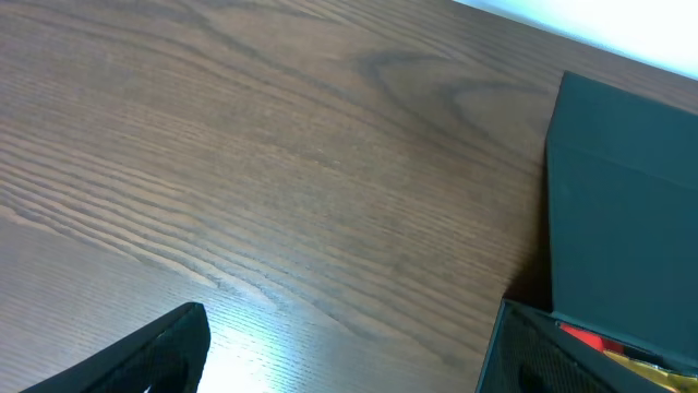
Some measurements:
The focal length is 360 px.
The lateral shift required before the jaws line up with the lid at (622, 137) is 28 cm right.
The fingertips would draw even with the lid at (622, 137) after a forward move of 28 cm.
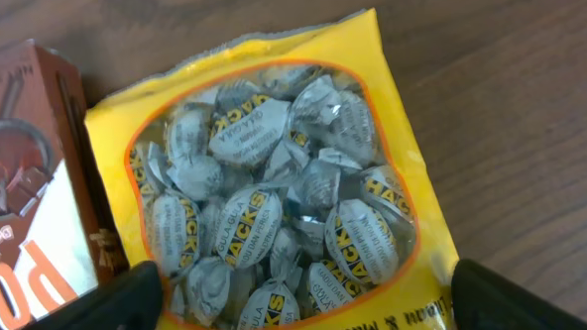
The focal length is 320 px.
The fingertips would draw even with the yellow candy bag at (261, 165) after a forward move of 2 cm.
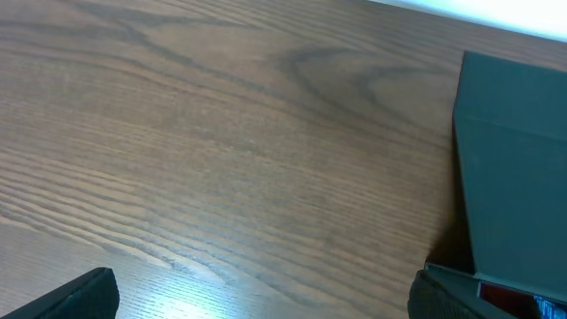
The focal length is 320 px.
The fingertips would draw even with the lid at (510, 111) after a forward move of 27 cm.
